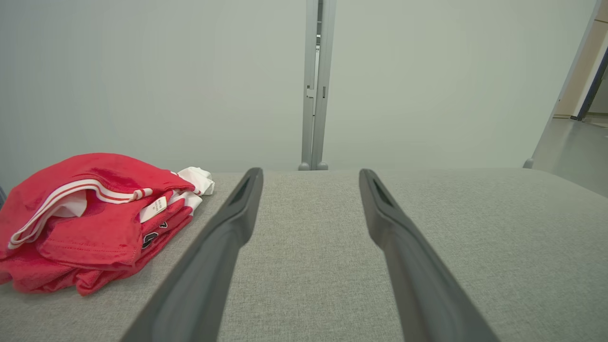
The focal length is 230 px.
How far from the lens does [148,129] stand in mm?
696

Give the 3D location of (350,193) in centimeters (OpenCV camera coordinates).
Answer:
(8.0, 5.1, 40.0)

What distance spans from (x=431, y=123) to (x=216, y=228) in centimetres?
91.6

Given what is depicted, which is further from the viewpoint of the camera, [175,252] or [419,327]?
[175,252]

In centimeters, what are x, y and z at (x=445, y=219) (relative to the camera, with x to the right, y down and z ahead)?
(21.1, 8.3, 34.2)

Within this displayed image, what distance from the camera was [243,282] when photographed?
0.240 metres

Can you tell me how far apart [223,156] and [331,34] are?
50.0 centimetres

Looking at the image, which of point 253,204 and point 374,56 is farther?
point 374,56

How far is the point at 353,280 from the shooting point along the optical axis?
24.5 centimetres

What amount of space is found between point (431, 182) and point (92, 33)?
0.890m

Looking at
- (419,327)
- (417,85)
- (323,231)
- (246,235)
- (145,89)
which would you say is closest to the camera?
(419,327)

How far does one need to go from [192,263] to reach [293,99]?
0.700 m

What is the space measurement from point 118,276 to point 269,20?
0.647 m

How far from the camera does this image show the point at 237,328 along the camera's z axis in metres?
0.200

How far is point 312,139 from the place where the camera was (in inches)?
31.18

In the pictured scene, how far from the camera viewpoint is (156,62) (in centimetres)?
62.2

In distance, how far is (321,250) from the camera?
0.919 feet

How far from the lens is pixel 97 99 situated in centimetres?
63.6

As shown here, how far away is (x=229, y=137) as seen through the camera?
2.438ft

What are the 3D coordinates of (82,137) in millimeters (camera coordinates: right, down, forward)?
(-672, -78, 673)

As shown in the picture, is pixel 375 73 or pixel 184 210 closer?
pixel 184 210

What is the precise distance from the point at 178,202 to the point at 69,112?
65.0cm

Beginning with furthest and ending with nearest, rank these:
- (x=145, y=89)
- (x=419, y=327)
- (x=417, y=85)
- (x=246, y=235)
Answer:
(x=417, y=85) > (x=145, y=89) > (x=246, y=235) > (x=419, y=327)
